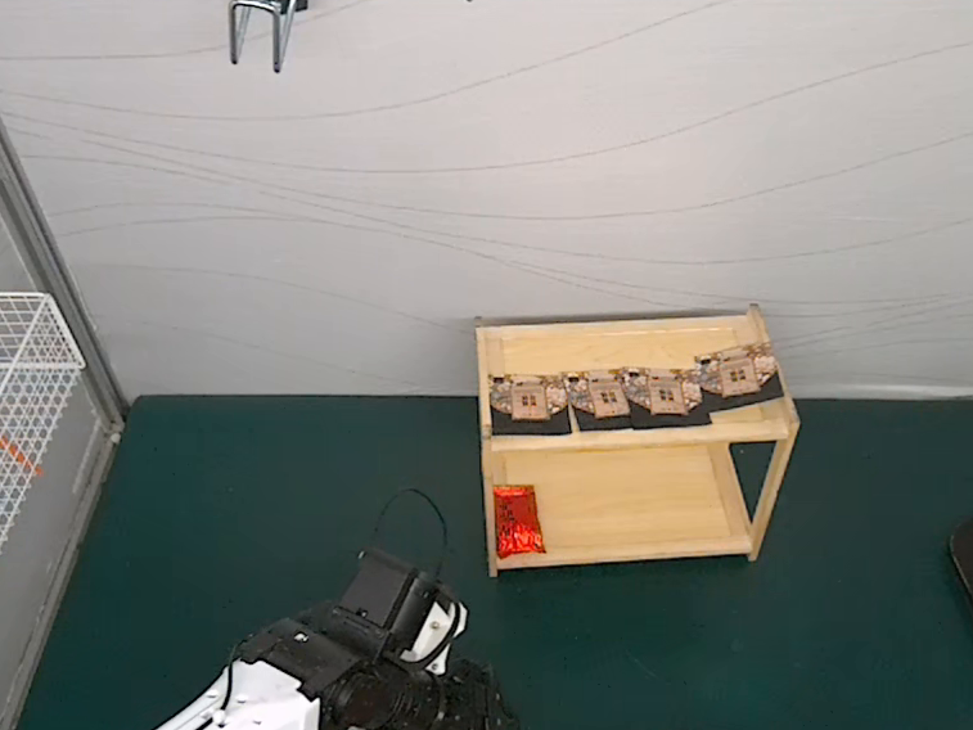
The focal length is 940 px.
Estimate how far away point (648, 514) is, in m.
1.096
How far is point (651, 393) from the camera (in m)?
0.947
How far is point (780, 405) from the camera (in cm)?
92.9
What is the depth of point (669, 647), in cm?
102.6
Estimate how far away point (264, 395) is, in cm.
123.9
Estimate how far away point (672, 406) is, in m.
0.940
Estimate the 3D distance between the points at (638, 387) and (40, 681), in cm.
69.1
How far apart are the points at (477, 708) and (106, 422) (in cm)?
76.6
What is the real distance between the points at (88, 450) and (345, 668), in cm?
78.3
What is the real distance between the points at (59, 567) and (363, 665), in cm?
68.8
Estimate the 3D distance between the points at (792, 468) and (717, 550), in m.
0.153
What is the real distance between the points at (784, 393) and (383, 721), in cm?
50.4
